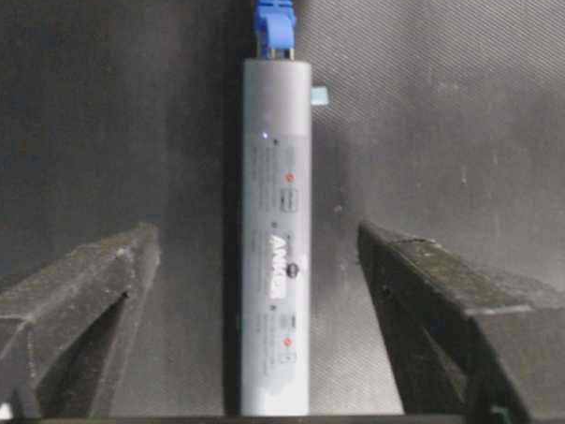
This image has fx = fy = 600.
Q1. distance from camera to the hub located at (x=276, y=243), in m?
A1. about 0.190 m

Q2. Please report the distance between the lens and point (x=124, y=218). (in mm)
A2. about 206 mm

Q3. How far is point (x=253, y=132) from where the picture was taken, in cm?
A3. about 18.9 cm

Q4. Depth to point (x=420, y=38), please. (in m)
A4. about 0.214 m

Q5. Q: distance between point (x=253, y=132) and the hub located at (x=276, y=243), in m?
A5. about 0.036 m

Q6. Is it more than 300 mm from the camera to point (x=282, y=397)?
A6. no

